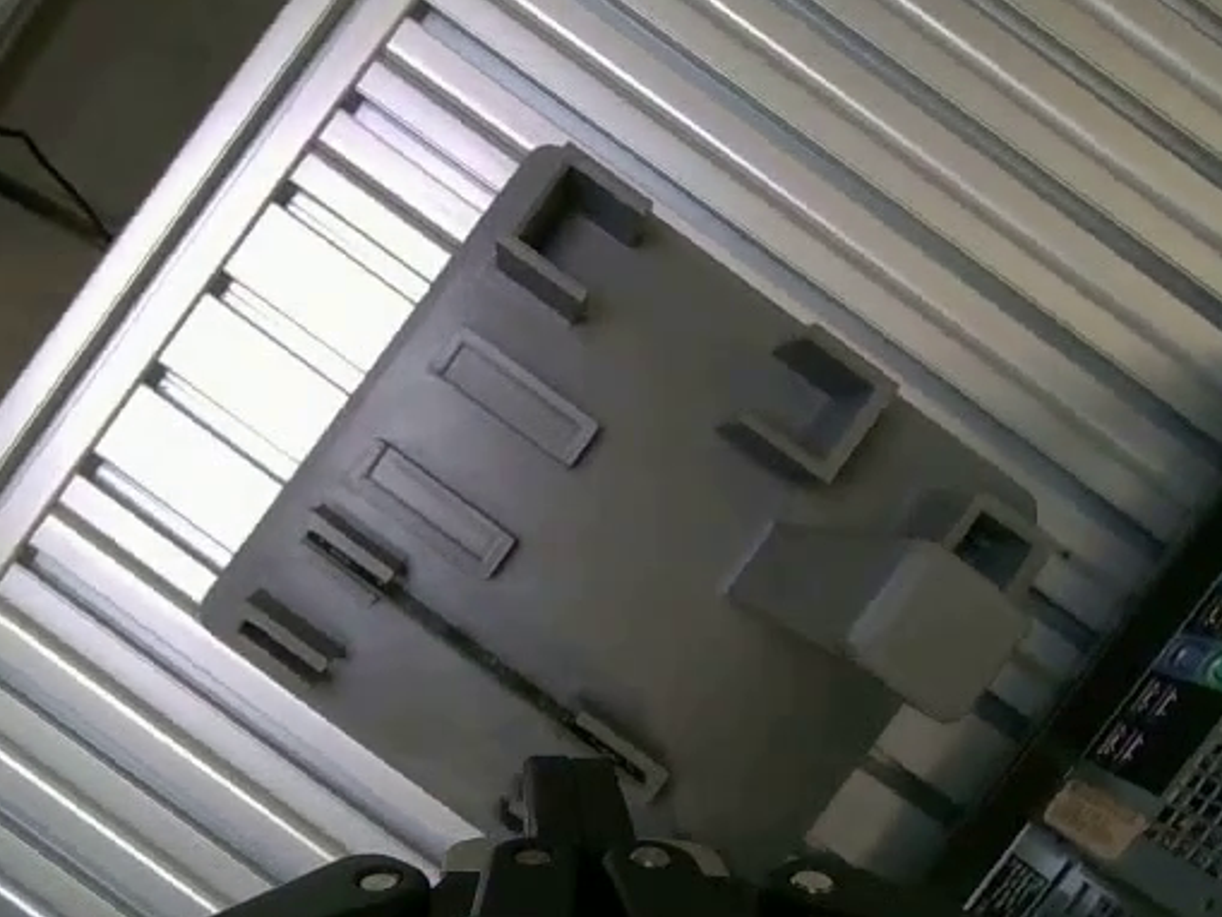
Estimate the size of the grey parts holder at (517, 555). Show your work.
Actual size: about 21.6 cm
Edges: (370, 374), (873, 740)
Apparent size = sqrt((873 - 370)^2 + (740 - 374)^2) = 622 px
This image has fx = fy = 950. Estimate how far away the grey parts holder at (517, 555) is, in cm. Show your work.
Distance = focal length * actual size / apparent size = 950 * 21.6 / 622 = 33.0 cm
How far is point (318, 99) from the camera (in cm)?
33.5
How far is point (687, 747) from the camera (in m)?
0.327
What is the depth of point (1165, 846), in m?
0.263
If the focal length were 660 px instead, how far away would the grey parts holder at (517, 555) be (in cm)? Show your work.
Distance = focal length * actual size / apparent size = 660 * 21.6 / 622 = 22.9 cm
